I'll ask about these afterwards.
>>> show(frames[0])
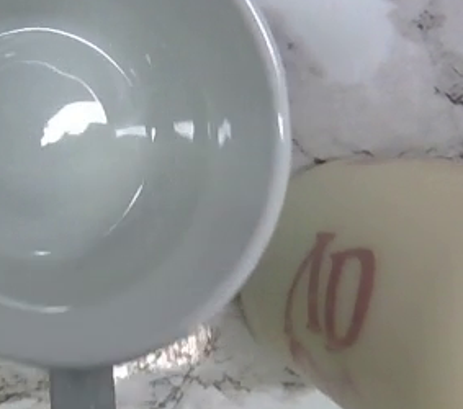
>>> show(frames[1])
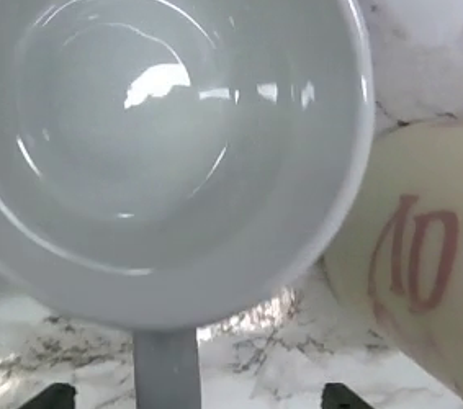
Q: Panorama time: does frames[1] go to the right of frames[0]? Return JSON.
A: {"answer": "no"}
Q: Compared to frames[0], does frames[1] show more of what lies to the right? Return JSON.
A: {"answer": "no"}
